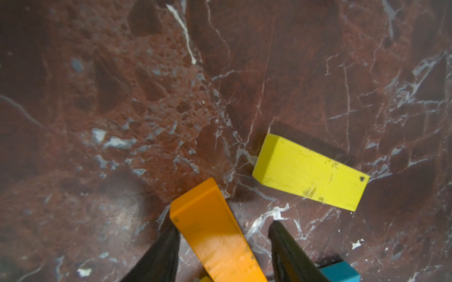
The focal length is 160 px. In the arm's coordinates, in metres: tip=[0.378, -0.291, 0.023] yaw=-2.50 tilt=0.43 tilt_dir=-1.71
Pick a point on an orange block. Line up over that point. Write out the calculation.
Orange block: pixel (215, 234)
Going straight down, the gripper lands at: (225, 229)
Offset right in the image ≈ -0.008 m
Offset up in the image ≈ 0.005 m, ignoring height (the point only appears below the landing spot because of the viewpoint)
Image right, in the arm's axes = (cos(yaw), sin(yaw)) = (cos(-2.50), sin(-2.50)) = (-0.801, -0.598)
Image up, in the arm's axes = (-sin(yaw), cos(yaw)) = (0.598, -0.801)
Move = offset right · image right + offset up · image up = -0.008 · (-0.801, -0.598) + 0.005 · (0.598, -0.801) = (0.009, 0.001) m
Goal = tip + move = (0.378, -0.291) + (0.009, 0.001) = (0.387, -0.290) m
Length of the move = √(0.009² + 0.001²) = 0.009 m
Lined up before the move (within 0.02 m)? 0.009 < 0.02, so yes
